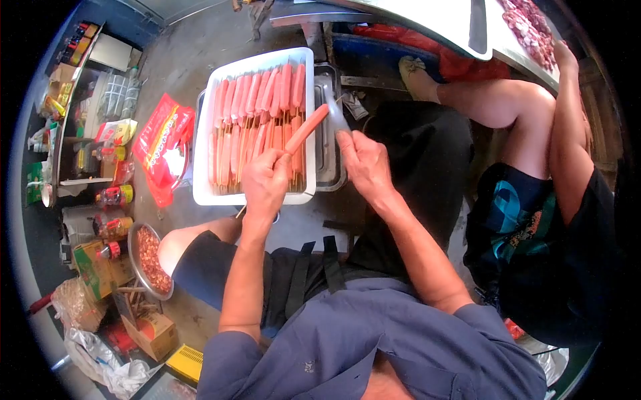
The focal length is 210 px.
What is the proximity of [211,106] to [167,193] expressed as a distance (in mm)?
370

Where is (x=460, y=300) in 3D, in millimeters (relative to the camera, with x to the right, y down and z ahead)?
(244, 166, 264)

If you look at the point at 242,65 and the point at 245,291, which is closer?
the point at 245,291

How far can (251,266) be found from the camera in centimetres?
30.4

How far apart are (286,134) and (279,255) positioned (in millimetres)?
272

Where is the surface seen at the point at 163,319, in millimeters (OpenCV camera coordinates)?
(-1029, 760, 896)

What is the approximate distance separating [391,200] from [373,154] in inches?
2.92

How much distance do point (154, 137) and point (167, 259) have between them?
21.01 inches

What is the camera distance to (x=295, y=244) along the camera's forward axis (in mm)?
750

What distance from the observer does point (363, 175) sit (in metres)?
0.30

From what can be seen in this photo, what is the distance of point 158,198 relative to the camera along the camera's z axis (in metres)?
0.58

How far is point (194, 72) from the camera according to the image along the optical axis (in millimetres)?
740

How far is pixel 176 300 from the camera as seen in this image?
3.091ft

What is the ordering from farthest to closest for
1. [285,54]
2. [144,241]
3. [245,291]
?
1. [144,241]
2. [285,54]
3. [245,291]

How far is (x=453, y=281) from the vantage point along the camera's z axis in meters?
0.28

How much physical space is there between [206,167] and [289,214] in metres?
0.41

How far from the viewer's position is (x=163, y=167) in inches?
21.78

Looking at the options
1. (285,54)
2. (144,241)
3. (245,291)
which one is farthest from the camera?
(144,241)

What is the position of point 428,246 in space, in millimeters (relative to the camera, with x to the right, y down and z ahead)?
(176, 66, 291)

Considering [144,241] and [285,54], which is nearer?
[285,54]

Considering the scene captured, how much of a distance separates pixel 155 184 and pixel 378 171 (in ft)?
2.39

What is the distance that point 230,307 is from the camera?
0.30 metres

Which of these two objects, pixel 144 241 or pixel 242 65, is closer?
pixel 242 65
